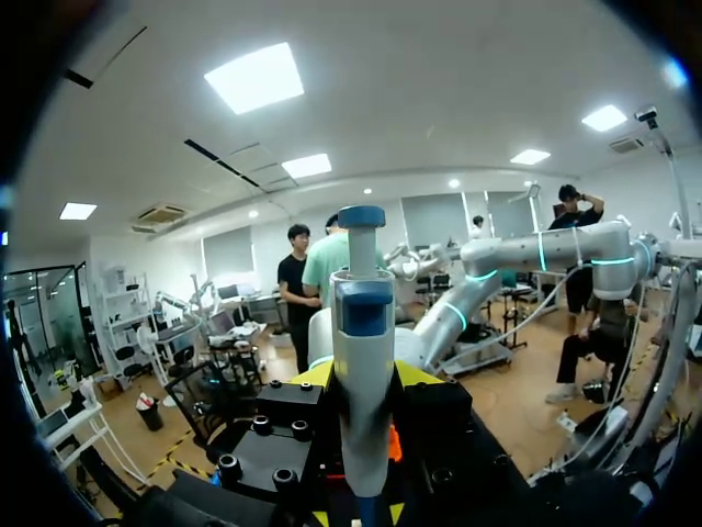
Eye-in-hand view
- which farther the pipette @ (x=362, y=318) or the point at (x=280, y=259): the point at (x=280, y=259)
- the point at (x=471, y=146) depth beyond the point at (x=484, y=103): 1.13 m
- the point at (x=170, y=259) distance to camera: 4.12 m
- farther from lens, the point at (x=455, y=137) or the point at (x=316, y=181): the point at (x=316, y=181)
- depth of the point at (x=507, y=256): 0.52 m
- distance between the pipette @ (x=362, y=318) and the point at (x=484, y=103): 2.64 m
